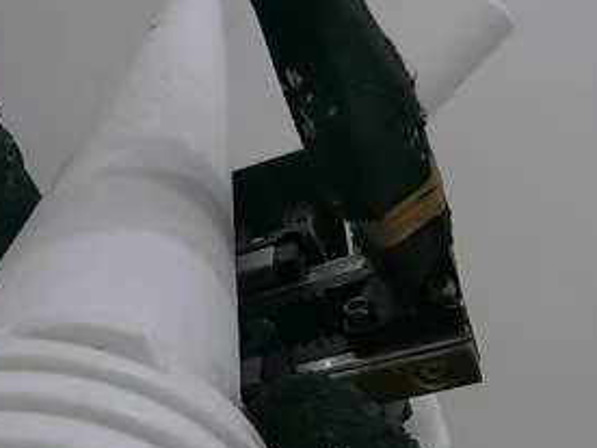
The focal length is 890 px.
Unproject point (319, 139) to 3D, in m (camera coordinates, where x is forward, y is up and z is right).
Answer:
(0.141, 0.013, 0.003)

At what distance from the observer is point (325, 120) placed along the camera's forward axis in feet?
0.454

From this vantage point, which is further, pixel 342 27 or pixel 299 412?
pixel 342 27

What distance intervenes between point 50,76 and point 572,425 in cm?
48.0

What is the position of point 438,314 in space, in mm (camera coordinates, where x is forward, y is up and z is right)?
(156, -16, 24)

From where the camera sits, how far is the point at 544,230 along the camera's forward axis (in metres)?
0.674

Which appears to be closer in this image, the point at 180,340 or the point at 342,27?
the point at 180,340

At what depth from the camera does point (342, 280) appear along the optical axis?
6.64 inches

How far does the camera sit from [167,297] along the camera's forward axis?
10.6cm

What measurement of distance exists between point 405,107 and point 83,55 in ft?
2.000

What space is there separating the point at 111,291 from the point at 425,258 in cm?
6.5

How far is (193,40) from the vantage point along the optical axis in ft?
0.812

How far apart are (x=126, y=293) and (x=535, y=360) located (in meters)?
0.608

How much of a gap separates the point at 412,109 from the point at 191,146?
43 mm

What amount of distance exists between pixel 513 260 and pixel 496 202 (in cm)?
4.5

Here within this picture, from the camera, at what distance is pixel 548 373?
66.7cm

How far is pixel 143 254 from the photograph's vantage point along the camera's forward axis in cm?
11.7

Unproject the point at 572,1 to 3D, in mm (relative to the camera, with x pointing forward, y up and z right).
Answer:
(682, 155, 191)

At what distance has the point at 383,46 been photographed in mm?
136

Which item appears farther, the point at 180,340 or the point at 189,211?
the point at 189,211

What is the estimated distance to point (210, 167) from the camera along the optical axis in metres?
0.158
